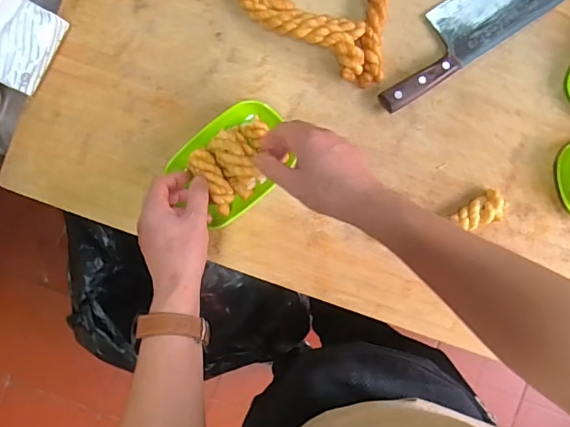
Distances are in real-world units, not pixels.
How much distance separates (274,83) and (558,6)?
0.412 metres

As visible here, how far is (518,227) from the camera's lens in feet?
2.096

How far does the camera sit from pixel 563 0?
64.7 centimetres

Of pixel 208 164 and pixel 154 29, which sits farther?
pixel 154 29

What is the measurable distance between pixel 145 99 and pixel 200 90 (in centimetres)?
7.4

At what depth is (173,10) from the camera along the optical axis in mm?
637

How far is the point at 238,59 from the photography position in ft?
2.083

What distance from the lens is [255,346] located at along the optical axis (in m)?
0.953

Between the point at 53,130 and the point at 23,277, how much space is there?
0.933 metres

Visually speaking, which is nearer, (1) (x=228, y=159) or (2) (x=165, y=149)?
(1) (x=228, y=159)

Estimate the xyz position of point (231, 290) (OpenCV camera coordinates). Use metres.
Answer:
(-0.131, 0.187, 1.132)

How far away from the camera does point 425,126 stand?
636 millimetres

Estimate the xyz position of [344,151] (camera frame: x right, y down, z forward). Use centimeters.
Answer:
(5.9, -6.1, 46.1)

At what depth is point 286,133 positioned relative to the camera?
0.500 meters

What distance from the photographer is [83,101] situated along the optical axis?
2.067ft

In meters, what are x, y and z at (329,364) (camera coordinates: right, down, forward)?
(0.050, 0.169, 0.521)

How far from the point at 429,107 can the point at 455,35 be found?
0.103 metres

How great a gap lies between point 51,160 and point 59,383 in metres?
0.997

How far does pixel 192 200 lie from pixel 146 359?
0.591 ft

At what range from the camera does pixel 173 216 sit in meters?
0.506

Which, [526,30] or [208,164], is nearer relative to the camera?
[208,164]
